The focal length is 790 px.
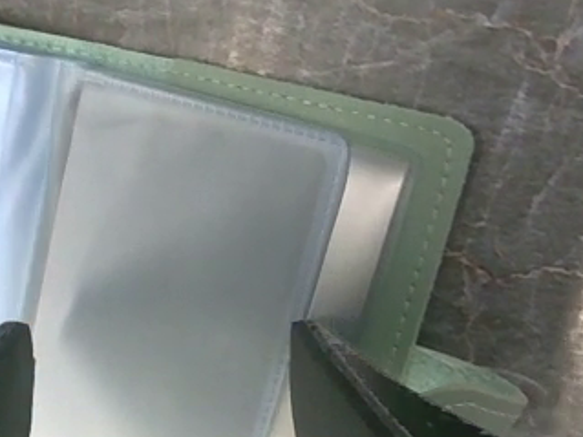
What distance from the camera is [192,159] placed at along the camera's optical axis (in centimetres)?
15.7

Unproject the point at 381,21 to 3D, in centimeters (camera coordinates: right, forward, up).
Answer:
(1.5, 14.9, 3.6)

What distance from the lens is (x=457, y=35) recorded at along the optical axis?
0.15 m

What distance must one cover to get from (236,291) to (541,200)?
0.191ft

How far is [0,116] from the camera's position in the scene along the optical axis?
0.16 meters

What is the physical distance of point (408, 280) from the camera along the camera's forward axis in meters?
0.15

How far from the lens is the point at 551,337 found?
0.15m

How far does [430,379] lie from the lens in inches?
6.07

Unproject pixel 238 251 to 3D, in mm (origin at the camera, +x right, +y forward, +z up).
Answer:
(-11, 157, -7)

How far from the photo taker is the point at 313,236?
0.15 meters

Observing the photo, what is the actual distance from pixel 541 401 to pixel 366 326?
0.03m

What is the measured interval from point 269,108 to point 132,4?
0.04 metres

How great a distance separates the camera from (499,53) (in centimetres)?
14.5

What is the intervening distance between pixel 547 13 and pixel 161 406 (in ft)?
0.34

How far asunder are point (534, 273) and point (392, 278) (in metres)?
0.03

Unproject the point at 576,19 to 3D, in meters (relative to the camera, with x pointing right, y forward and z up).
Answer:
(0.047, 0.142, 0.033)

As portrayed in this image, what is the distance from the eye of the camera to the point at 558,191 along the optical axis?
0.15 m
